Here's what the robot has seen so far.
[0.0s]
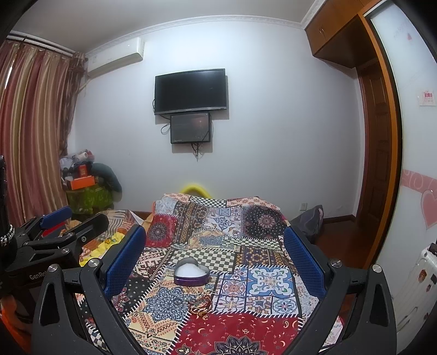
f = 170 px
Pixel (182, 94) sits 1.49 m from the camera.
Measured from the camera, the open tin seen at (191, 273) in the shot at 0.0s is 0.42 m away.
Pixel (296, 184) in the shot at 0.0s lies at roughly 1.67 m from the camera.
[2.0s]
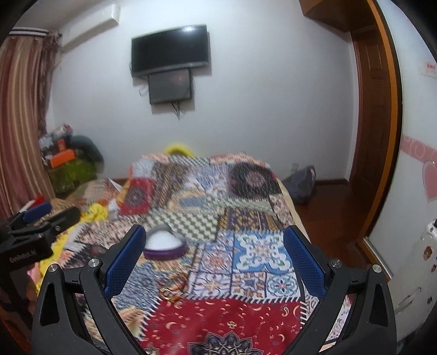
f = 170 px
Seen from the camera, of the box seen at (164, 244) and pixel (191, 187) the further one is pixel (191, 187).
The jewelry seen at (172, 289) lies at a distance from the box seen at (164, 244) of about 0.12 m.
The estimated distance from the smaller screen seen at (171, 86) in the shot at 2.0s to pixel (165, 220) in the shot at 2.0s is 1.28 m.
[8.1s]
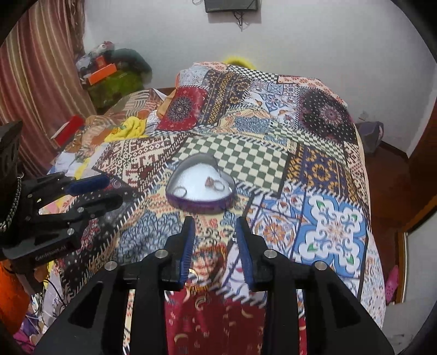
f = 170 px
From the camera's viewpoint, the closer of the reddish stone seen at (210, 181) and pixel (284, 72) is the reddish stone seen at (210, 181).
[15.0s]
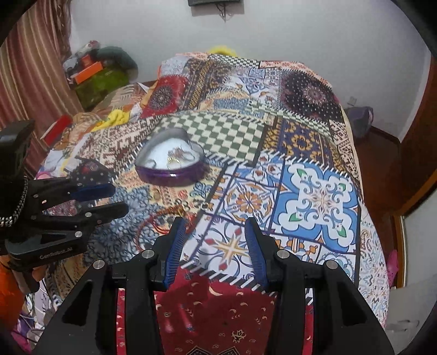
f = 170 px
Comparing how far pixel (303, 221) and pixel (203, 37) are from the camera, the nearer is pixel (303, 221).
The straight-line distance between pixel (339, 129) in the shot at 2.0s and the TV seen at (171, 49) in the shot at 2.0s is 1.97 m.
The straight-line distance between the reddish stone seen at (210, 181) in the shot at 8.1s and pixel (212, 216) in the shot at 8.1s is 0.05 m.
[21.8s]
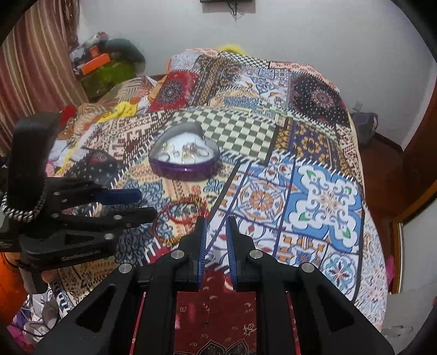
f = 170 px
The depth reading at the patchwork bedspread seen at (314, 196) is 0.21 m.
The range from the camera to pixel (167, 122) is 0.32 m.
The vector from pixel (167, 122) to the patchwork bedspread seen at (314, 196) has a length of 0.30 m.
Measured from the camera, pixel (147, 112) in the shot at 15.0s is 0.58 m away.
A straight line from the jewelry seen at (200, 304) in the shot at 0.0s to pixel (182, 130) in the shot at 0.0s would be 1.49 m long.
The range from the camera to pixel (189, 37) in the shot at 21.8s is 1.05 m.
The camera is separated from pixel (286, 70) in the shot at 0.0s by 1.41 m.
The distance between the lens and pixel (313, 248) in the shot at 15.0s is 0.16 m.
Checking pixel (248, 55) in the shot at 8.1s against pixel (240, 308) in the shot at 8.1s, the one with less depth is pixel (240, 308) in the shot at 8.1s.
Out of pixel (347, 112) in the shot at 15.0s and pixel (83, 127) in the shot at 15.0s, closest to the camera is pixel (83, 127) in the shot at 15.0s.
